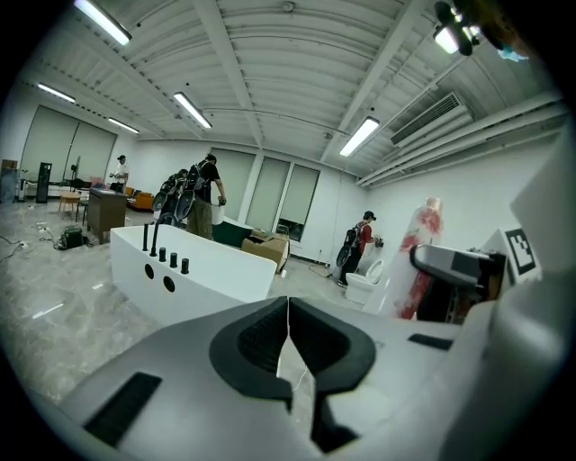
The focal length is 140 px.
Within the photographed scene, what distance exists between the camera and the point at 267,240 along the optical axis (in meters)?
2.447

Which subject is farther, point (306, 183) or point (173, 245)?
point (306, 183)

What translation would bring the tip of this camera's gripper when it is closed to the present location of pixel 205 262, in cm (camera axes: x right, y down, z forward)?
(-64.2, 19.1, 83.5)

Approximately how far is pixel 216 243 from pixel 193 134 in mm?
4581

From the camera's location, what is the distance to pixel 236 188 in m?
3.919

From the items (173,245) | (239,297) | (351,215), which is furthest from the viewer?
(351,215)

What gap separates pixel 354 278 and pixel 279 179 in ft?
10.671

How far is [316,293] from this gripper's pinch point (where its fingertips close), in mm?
2394

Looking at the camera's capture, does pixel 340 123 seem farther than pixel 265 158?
No

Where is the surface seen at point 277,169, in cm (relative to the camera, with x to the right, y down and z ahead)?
(-30.6, -184.5, 388.3)

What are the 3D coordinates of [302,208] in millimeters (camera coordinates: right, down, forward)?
(442, -662, 3951)

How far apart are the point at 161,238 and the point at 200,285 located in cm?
83.5

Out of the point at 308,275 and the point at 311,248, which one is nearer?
the point at 308,275

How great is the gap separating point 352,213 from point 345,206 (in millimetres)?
310

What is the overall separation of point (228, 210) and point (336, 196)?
129.61 inches

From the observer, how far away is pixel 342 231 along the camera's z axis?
3874 mm

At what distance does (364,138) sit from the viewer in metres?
1.815

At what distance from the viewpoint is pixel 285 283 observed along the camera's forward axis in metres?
2.295

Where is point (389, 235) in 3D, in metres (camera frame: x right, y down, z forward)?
(2.228, 0.101, 2.587)

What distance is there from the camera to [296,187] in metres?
3.907

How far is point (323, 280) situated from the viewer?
282.2 centimetres

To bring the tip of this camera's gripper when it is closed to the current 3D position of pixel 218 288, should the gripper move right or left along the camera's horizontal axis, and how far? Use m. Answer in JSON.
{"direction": "left", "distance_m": 0.407}

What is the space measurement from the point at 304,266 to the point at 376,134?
3.189 metres

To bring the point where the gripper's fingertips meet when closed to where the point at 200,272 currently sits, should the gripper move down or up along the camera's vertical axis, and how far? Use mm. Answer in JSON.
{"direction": "down", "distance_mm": 221}

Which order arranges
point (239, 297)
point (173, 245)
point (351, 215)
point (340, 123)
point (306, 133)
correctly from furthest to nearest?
1. point (351, 215)
2. point (306, 133)
3. point (340, 123)
4. point (173, 245)
5. point (239, 297)

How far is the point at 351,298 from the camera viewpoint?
7.177 ft

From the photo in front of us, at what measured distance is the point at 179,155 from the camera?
12.195 feet
